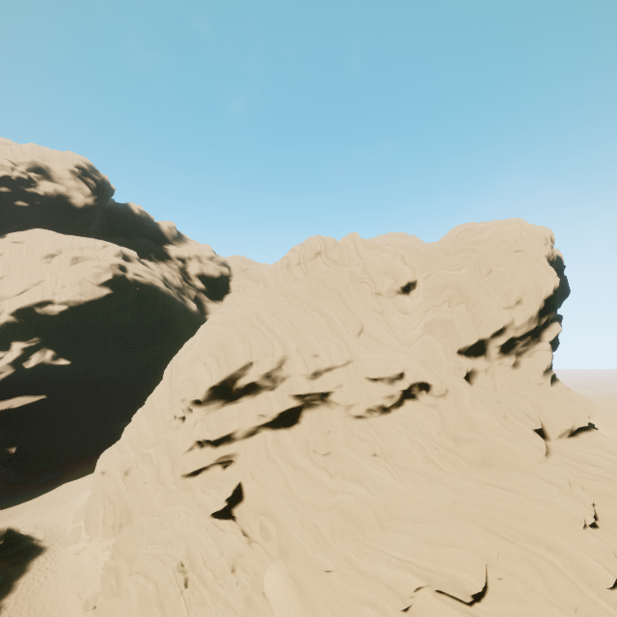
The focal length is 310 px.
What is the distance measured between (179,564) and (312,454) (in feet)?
39.6

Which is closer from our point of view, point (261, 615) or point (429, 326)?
point (261, 615)

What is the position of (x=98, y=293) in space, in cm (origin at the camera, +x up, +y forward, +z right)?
(271, 5597, -3804)

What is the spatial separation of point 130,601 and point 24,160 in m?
86.5

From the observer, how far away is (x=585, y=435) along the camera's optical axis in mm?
24594

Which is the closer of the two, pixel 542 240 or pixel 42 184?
pixel 542 240

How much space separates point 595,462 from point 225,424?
95.5 ft

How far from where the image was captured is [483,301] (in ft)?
92.5

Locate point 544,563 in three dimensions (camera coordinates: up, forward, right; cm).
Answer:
(-1394, 1686, 1288)

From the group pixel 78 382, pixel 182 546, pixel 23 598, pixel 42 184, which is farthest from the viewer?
pixel 42 184

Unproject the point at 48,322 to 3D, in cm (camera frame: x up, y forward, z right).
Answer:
(-235, 5184, -4366)

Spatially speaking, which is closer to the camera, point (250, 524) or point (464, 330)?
point (250, 524)

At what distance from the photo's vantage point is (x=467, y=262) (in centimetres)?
3102

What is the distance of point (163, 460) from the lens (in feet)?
99.9

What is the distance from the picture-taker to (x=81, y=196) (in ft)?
237

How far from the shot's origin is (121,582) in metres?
20.5

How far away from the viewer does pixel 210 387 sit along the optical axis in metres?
28.7

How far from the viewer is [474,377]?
27484 mm

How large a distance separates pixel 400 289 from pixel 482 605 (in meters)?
25.7

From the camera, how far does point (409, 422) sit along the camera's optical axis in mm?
26516

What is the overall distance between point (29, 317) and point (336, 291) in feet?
166

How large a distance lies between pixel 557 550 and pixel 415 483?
8.28 m

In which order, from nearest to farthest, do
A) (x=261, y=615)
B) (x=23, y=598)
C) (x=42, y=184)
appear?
(x=261, y=615) < (x=23, y=598) < (x=42, y=184)
